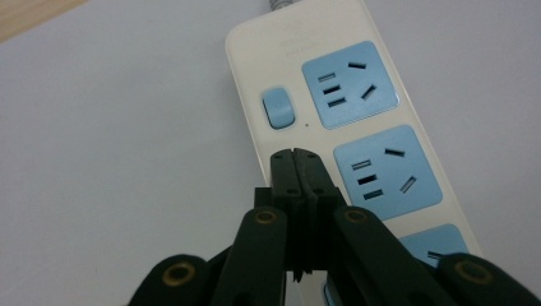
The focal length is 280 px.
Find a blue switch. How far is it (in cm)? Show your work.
Pixel: (278, 109)
Edge pixels: (272, 88), (284, 127)
Span in the image = √((284 - 272)² + (127 - 88)²) = 41 px
True span ≈ 1.9 cm
Depth = focal length · true span / span in the image = 280 · 1.9 / 41 = 13.0 cm
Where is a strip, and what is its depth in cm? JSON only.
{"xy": [300, 38], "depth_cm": 13.1}
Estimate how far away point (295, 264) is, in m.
0.08
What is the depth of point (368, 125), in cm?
11.7
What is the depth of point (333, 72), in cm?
12.4
